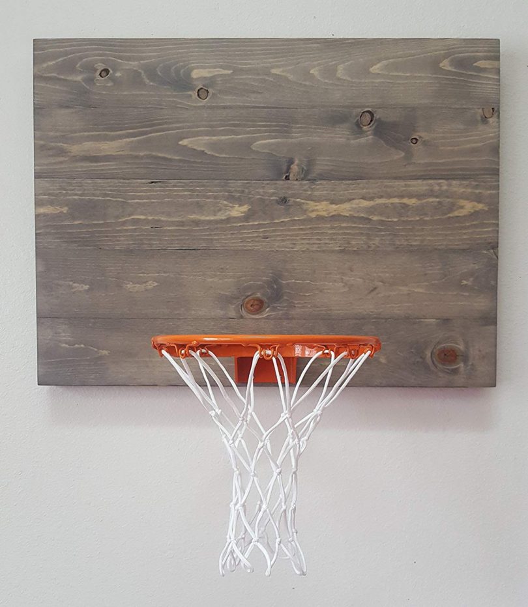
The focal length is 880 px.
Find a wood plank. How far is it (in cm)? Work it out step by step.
Position in the image: (268, 71)
Edge pixels: (37, 71), (497, 71)
Apparent size = 497 - 37 = 460 px
Physical size ~ 60.7 cm
Distance from the camera = focal length * physical size / apparent size = 880 * 60.7 / 460 = 116.1 cm
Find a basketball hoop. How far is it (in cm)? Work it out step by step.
Position in the image: (249, 430)
Edge pixels: (265, 571), (269, 335)
Apparent size = sqrt((269 - 265)**2 + (571 - 335)**2) = 236 px
Physical size ~ 28.7 cm
Distance from the camera = focal length * physical size / apparent size = 880 * 28.7 / 236 = 107.0 cm
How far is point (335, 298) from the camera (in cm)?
115.9
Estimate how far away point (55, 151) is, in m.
1.164
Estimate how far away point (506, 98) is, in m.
1.178
